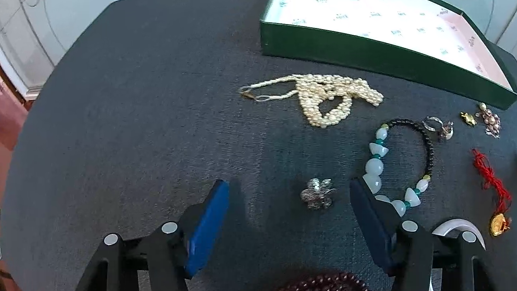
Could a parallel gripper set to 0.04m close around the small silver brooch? yes
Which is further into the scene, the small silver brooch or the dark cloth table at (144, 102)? dark cloth table
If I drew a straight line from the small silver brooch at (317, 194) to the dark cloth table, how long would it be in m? 0.158
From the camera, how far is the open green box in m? 0.178
